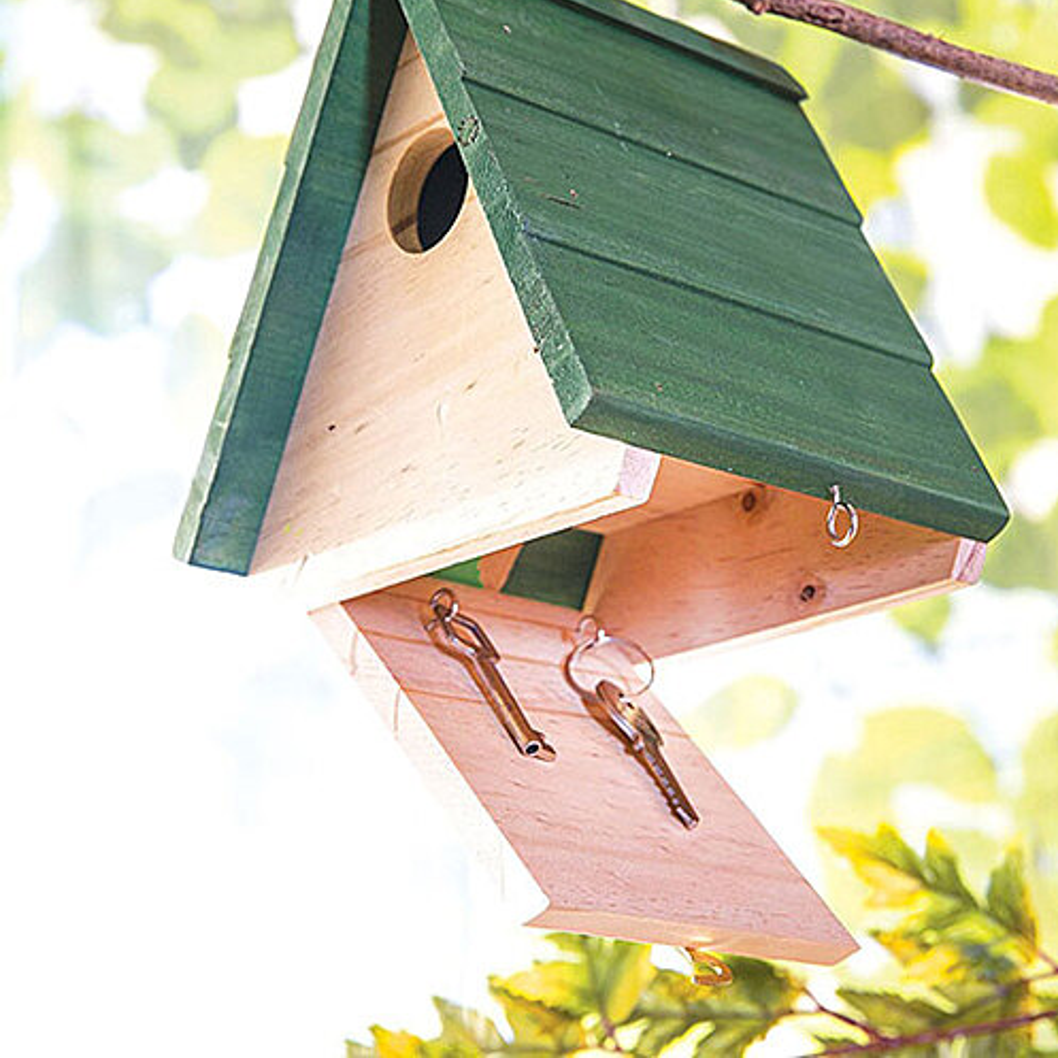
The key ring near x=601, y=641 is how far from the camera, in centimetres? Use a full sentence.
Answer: Seen from the camera, the key ring near x=601, y=641 lies at a depth of 70.6 cm.
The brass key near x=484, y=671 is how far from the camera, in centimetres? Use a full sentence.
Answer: Seen from the camera, the brass key near x=484, y=671 lies at a depth of 64.7 cm.
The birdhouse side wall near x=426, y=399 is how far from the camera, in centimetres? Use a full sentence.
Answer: Seen from the camera, the birdhouse side wall near x=426, y=399 lies at a depth of 62.6 cm.
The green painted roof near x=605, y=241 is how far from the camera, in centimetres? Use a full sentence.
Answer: Seen from the camera, the green painted roof near x=605, y=241 lies at a depth of 60.1 cm.
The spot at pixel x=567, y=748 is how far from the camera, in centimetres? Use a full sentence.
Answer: Seen from the camera, the spot at pixel x=567, y=748 lies at a depth of 65.1 cm.
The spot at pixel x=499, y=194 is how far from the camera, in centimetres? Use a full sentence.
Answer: Seen from the camera, the spot at pixel x=499, y=194 lies at a depth of 58.9 cm.
